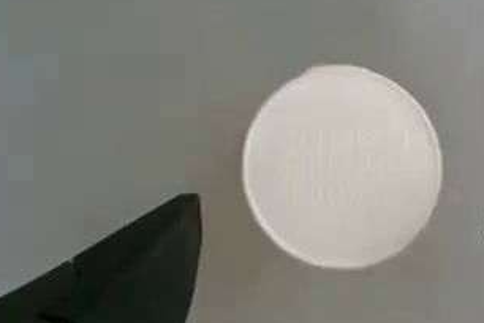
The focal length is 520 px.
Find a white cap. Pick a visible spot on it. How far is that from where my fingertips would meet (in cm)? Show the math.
Where the fingertips would meet: pixel (358, 219), depth ≈ 10.9 cm
White cap: pixel (340, 170), depth ≈ 10.3 cm
Forward = object depth - fingertip depth = 10.3 - 10.9 = -0.6 cm
Right of the fingertips ≈ -0.4 cm
Down from the fingertips ≈ -1.1 cm
Straight-line distance = √(forward² + right² + down²) = √((-0.6)² + (-0.4)² + (-1.1)²) = 1.3 cm
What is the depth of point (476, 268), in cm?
17.6
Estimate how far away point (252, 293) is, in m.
0.167
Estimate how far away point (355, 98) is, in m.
0.105
